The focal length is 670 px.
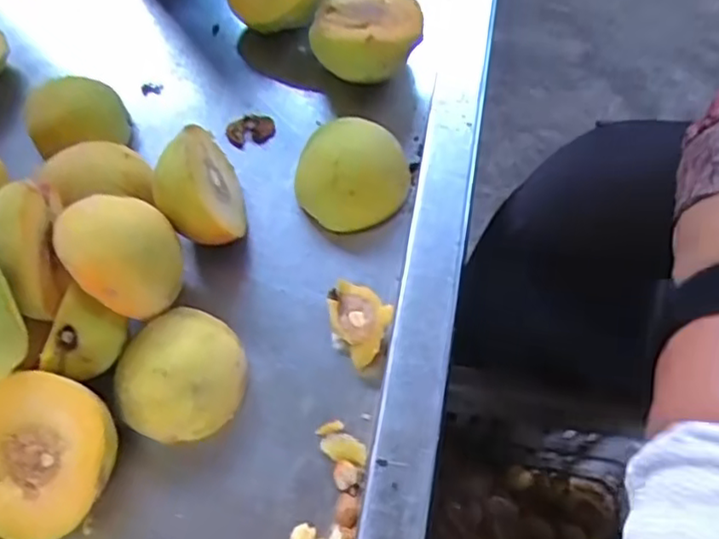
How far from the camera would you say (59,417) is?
0.29 meters

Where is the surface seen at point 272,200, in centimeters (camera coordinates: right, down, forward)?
(-5.1, -4.0, 38.7)

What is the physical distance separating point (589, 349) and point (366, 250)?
0.17 meters

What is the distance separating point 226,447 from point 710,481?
224mm

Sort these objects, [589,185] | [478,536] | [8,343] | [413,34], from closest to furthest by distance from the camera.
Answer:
[8,343]
[589,185]
[413,34]
[478,536]

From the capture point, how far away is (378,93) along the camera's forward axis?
15.58 inches

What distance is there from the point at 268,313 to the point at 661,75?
816 mm

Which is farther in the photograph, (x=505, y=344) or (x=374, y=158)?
(x=505, y=344)

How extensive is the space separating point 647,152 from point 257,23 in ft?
0.81

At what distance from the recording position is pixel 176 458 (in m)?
0.32

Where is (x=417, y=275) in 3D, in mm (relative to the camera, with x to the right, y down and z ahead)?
(26, 3, 302)

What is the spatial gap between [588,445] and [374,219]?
0.989ft

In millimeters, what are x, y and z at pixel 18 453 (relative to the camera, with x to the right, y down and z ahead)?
(-150, 81, 294)

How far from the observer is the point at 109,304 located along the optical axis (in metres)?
0.30

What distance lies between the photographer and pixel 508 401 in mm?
477

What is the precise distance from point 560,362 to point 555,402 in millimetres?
42

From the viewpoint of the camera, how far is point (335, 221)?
14.51 inches

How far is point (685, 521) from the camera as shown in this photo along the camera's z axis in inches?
6.33

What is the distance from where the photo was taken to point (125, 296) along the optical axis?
0.999ft

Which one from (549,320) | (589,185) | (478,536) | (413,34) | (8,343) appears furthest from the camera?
(478,536)

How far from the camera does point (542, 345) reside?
436 millimetres

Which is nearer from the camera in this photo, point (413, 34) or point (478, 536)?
point (413, 34)

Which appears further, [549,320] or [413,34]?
[549,320]
